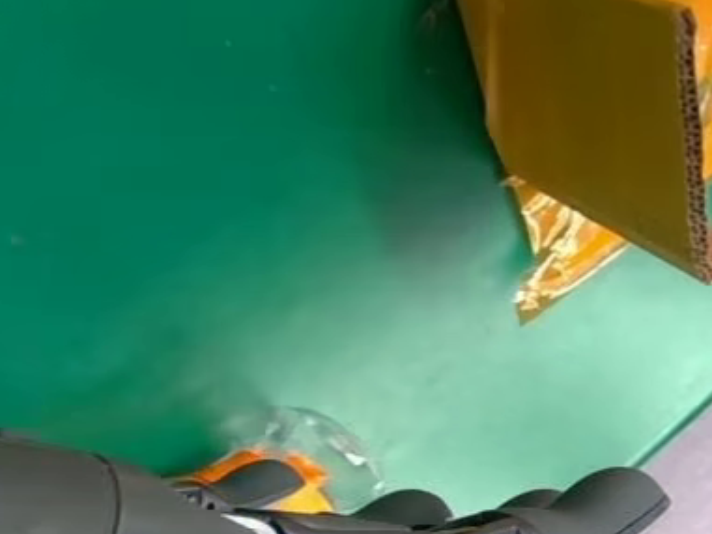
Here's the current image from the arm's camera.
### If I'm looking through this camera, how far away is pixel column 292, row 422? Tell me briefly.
Relative to the camera, pixel column 292, row 422 sits at a depth of 334 mm.

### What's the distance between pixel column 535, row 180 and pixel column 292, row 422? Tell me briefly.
The estimated distance from pixel column 292, row 422 to pixel column 535, row 180 is 136 mm.

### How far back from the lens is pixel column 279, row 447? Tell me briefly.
The distance from the camera to pixel column 279, row 447 is 331 mm.

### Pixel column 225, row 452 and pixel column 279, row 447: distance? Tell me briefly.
The straight-line distance between pixel column 225, row 452 and pixel column 279, row 447 is 21 mm.

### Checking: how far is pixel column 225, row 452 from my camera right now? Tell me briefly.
From where the picture was taken, pixel column 225, row 452 is about 332 mm away.

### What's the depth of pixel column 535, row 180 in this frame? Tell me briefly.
From the lens, pixel column 535, row 180 is about 327 mm away.

